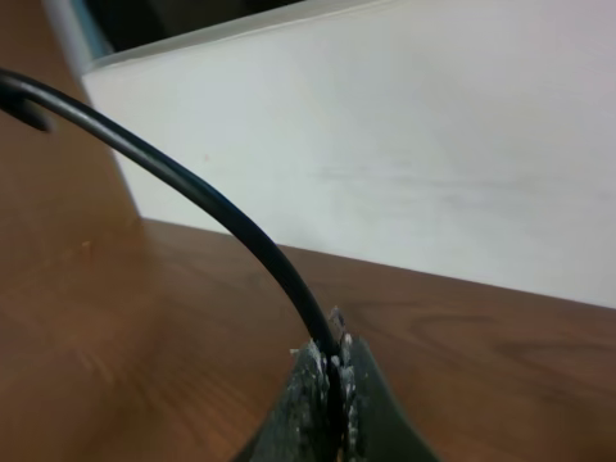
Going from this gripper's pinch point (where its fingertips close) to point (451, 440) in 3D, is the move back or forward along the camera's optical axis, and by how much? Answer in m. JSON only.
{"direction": "forward", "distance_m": 0.269}

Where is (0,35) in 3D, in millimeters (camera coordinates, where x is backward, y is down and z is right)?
(-821, -379, -593)

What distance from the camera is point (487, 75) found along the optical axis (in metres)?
0.425

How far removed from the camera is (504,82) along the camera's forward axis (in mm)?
418

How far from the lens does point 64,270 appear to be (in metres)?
0.878

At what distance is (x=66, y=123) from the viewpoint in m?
0.924

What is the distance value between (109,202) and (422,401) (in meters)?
0.879

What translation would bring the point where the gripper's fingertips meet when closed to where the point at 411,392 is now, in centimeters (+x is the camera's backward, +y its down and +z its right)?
(-32.5, 13.0, 10.2)

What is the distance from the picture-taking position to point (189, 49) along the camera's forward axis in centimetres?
68.3

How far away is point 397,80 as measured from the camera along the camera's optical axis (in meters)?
0.488

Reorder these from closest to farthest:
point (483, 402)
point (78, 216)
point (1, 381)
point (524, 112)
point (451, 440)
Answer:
point (451, 440) < point (483, 402) < point (524, 112) < point (1, 381) < point (78, 216)

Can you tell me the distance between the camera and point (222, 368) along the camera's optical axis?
51.3 cm

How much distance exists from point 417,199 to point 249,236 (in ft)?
1.580

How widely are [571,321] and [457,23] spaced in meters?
0.347

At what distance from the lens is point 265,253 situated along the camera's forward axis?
0.312 ft

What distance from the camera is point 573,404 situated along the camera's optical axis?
0.366m

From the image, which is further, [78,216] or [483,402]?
[78,216]

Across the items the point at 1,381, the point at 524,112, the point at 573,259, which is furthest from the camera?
the point at 1,381

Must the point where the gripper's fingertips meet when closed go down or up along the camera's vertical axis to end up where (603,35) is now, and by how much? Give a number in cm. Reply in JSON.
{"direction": "up", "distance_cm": 20.7}

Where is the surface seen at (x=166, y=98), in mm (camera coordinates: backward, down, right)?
(-779, -246, -262)

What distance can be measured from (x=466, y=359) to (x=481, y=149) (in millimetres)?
234

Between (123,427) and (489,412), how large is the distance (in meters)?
0.384

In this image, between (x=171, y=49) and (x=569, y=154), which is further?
(x=171, y=49)

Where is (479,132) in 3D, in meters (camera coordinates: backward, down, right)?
(-0.456, -0.110, 0.192)

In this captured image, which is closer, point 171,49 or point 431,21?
point 431,21

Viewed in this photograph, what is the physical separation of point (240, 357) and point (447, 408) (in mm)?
254

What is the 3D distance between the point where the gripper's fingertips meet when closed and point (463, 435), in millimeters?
338
